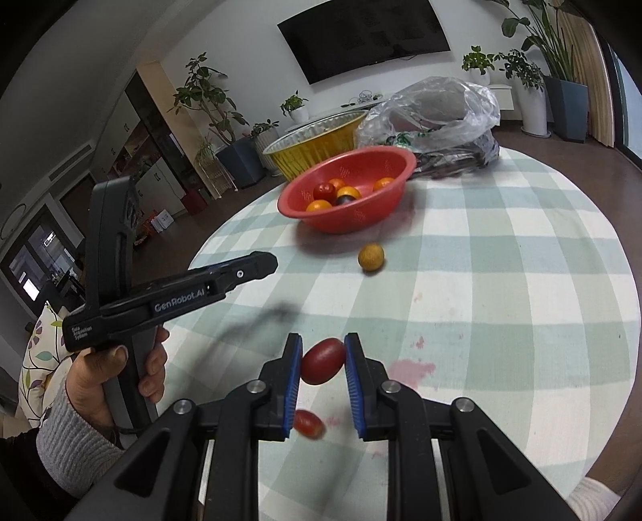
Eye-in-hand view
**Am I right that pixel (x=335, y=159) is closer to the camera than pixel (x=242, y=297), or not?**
no

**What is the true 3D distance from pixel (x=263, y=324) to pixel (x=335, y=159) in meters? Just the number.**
0.290

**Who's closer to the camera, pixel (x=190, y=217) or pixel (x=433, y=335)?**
pixel (x=433, y=335)

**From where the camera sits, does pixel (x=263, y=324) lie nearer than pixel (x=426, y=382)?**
no

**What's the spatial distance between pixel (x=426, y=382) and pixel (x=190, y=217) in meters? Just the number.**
3.553

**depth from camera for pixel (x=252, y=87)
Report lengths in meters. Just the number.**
1.933

